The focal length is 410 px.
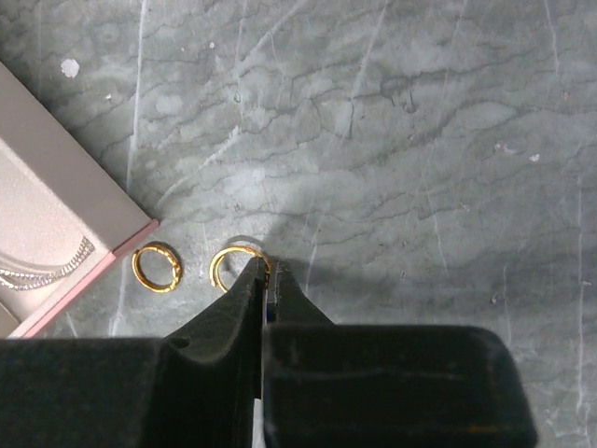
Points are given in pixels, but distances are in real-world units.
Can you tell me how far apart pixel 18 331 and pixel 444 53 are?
0.176m

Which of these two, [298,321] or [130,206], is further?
[130,206]

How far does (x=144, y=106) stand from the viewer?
0.466 ft

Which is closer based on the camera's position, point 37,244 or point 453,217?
point 453,217

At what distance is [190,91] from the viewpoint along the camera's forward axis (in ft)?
0.450

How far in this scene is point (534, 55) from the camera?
11.6cm

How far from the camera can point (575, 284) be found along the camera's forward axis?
0.135 m

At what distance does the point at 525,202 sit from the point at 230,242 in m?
0.101

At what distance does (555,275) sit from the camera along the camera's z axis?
135mm

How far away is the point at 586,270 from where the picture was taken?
133 mm

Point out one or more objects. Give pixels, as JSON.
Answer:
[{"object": "gold hoop", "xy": [228, 257]}]

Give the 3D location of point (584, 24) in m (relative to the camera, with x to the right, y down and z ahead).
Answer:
(0.078, -0.054, 0.111)

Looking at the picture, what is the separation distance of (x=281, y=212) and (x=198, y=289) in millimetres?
50

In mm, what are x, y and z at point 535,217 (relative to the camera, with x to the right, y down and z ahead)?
(76, -2, 131)

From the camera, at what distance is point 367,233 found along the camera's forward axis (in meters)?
0.142

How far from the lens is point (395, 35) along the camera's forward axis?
0.395 feet

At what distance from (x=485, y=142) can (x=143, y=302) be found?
0.144 meters

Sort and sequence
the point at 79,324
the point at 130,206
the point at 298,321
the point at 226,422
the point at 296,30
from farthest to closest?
the point at 79,324
the point at 130,206
the point at 296,30
the point at 298,321
the point at 226,422
